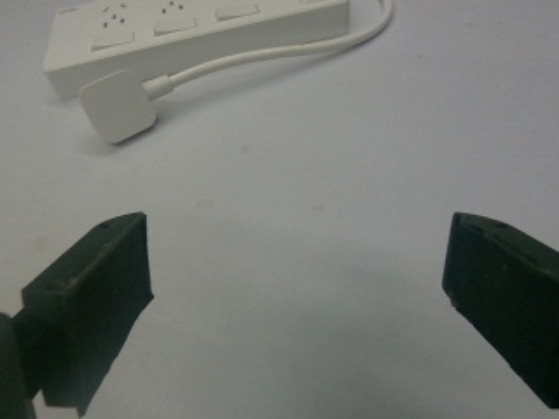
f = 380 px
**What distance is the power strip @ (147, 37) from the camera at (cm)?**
Somewhere near 25.8 centimeters.

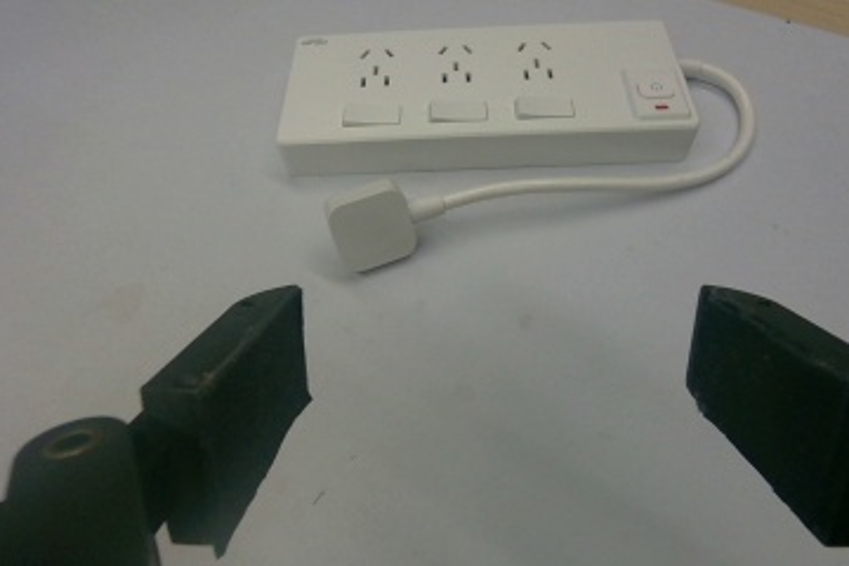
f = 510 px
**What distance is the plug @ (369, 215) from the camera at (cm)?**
Somewhere near 22.4 centimeters.

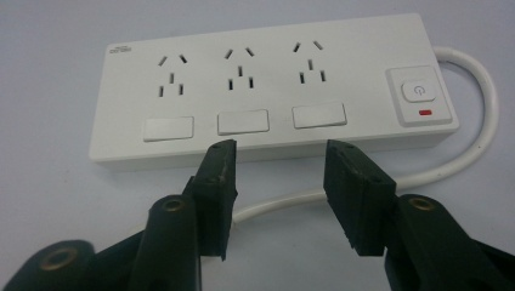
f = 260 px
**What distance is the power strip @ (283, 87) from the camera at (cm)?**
Somewhere near 15.8 centimeters.

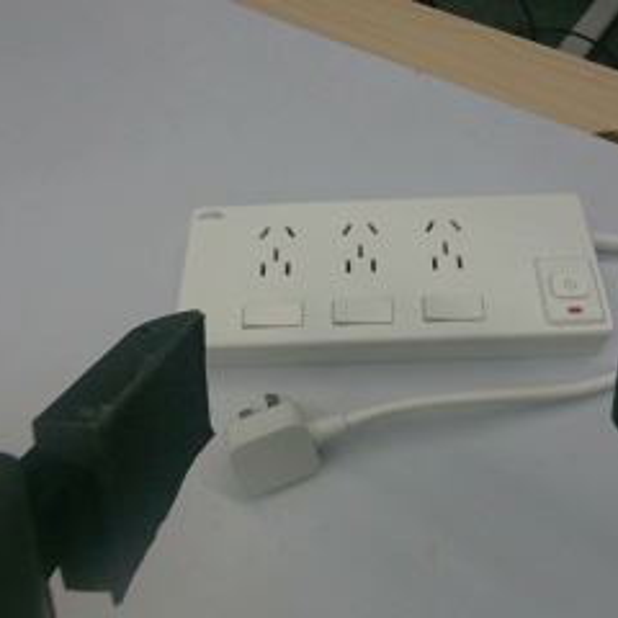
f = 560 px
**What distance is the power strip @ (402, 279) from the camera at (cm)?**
Somewhere near 28.0 centimeters.

